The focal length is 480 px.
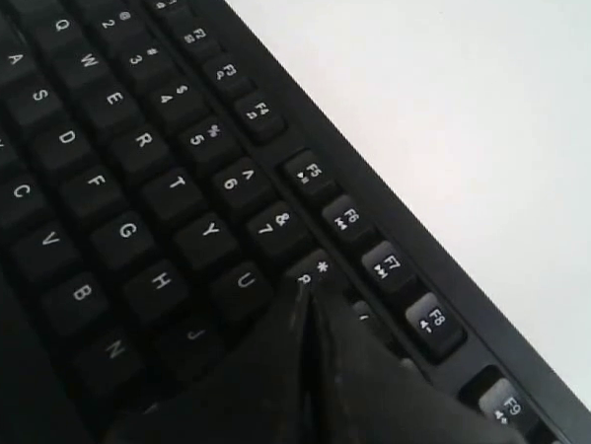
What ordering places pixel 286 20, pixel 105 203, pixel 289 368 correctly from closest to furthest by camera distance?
pixel 289 368
pixel 105 203
pixel 286 20

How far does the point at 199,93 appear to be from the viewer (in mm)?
162

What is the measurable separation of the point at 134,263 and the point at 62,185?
3.4 centimetres

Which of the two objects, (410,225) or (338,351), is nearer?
(338,351)

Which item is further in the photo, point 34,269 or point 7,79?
point 7,79

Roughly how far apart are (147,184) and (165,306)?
0.126ft

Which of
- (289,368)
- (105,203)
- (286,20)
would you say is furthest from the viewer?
(286,20)

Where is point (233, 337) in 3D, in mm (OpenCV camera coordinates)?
(-17, 32, 134)

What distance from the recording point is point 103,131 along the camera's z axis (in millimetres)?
155

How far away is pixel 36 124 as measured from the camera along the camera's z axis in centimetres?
15.5

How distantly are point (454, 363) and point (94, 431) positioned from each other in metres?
0.095

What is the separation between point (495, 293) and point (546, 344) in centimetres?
2.1

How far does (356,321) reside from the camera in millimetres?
94

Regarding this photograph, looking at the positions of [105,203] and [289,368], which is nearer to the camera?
[289,368]

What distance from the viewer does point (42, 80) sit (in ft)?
0.530

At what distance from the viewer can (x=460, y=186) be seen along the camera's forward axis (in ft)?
0.581

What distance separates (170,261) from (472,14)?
16.7 centimetres

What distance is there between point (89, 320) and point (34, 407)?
24 mm

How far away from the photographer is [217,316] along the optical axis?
0.136 meters

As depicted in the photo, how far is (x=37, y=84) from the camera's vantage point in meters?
0.161

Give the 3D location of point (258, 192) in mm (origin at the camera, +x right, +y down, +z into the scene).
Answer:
(-12, -9, 149)

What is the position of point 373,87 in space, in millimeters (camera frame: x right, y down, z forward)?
(31, -53, 191)

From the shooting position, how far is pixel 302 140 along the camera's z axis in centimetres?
16.0
